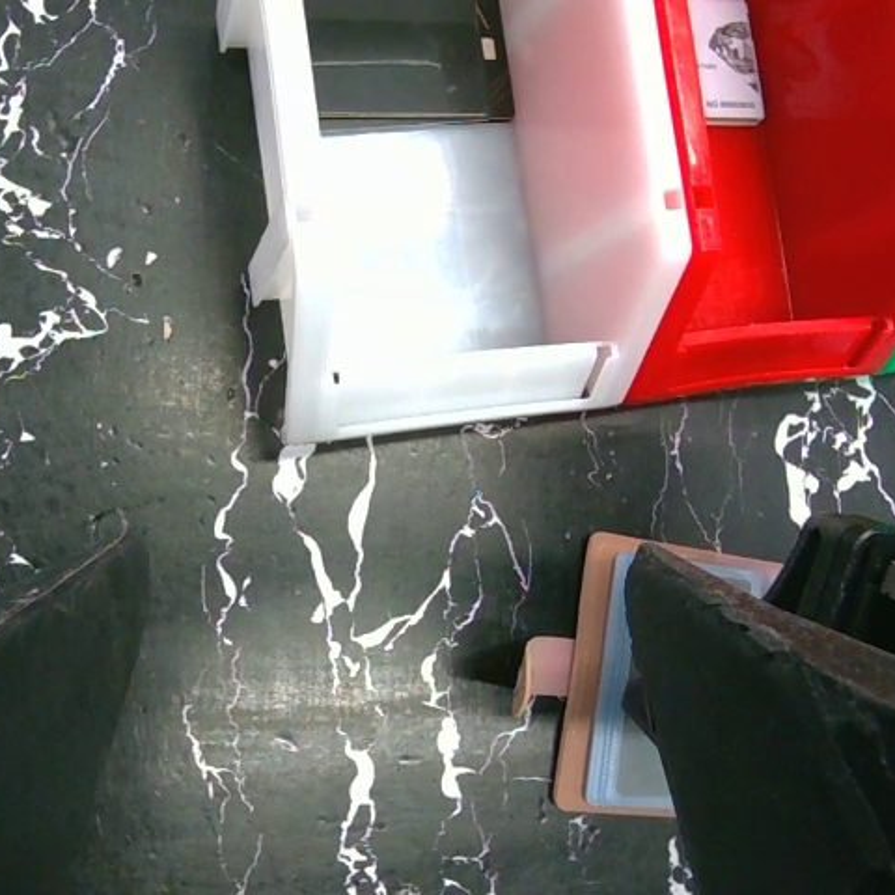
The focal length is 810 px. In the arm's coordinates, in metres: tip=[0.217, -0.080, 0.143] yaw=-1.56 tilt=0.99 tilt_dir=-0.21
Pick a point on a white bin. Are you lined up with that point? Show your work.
White bin: pixel (470, 256)
Spot straight below the gripper: (263, 537)
Gap right in the picture ≈ 0.075 m
Gap up in the picture ≈ 0.104 m
Picture right, in the arm's axes = (cos(yaw), sin(yaw)) = (cos(-1.56), sin(-1.56)) = (0.011, -1.000)
Picture up, in the arm's axes = (-sin(yaw), cos(yaw)) = (1.000, 0.011)
Move = gap right · picture right + gap up · picture up = 0.075 · (0.011, -1.000) + 0.104 · (1.000, 0.011) = (0.105, -0.074) m
Goal = tip + move = (0.217, -0.080) + (0.105, -0.074) = (0.322, -0.154) m
Distance to move = √(0.105² + (-0.074)²) = 0.128 m
Lined up (within 0.02 m)? 0.128 ≥ 0.02, so no
